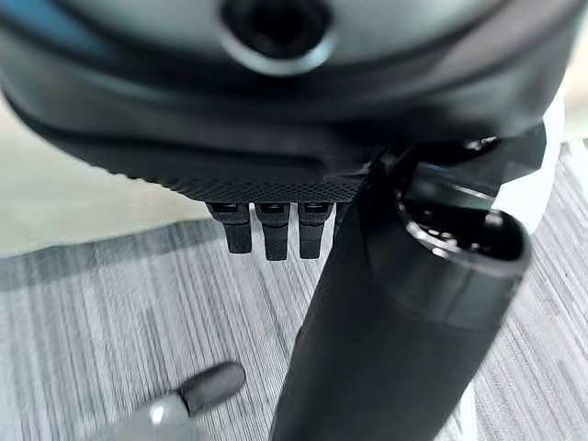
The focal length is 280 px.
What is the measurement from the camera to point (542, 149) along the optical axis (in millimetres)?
67

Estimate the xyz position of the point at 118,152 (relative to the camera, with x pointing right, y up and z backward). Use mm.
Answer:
(-43, 18, -64)

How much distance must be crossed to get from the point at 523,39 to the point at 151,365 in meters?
0.670

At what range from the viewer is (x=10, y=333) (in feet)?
1.700

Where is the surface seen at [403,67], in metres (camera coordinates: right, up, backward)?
(0.018, 0.030, -0.051)

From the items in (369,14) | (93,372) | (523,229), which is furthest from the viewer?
(93,372)

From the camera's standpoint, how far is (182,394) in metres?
0.528

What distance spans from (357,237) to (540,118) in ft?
0.168

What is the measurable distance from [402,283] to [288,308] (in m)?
0.583

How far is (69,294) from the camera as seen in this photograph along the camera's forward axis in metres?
0.557

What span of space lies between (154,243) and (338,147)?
64.8 cm

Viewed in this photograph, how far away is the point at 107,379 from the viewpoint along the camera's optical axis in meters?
0.525

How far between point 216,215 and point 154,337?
0.550 m

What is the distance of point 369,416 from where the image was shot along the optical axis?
0.073m

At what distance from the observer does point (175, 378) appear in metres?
0.541

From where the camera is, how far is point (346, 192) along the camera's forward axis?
8.6 cm

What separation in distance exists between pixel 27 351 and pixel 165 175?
0.700 metres

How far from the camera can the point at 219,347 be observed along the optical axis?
0.573m

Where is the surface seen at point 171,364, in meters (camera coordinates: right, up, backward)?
(-0.267, -0.261, -0.549)

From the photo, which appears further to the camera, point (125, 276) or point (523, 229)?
point (125, 276)

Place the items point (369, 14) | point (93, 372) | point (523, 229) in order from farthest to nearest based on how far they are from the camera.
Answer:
point (93, 372) > point (523, 229) > point (369, 14)

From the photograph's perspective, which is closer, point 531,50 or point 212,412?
point 531,50

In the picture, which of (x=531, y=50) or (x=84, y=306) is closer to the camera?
(x=531, y=50)
